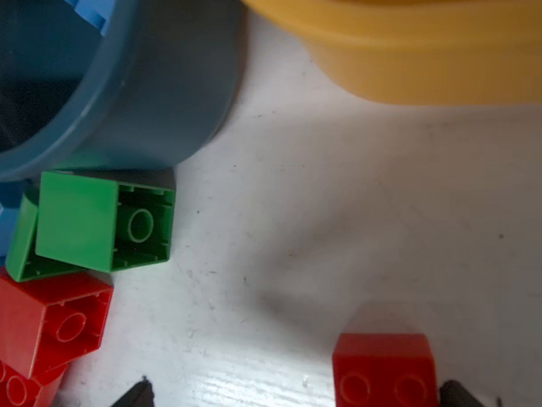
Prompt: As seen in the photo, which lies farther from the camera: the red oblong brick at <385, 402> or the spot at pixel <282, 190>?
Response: The spot at pixel <282, 190>.

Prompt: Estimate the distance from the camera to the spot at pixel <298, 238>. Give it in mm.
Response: About 120 millimetres.

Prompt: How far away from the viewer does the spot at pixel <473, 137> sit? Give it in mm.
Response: About 98 millimetres.

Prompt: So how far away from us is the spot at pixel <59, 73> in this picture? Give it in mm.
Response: About 165 millimetres.

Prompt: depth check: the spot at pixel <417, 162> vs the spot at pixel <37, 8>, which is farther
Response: The spot at pixel <37, 8>.

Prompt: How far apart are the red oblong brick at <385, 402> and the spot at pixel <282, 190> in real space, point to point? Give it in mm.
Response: About 78 millimetres.

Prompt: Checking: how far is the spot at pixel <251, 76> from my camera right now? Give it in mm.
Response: About 130 millimetres.

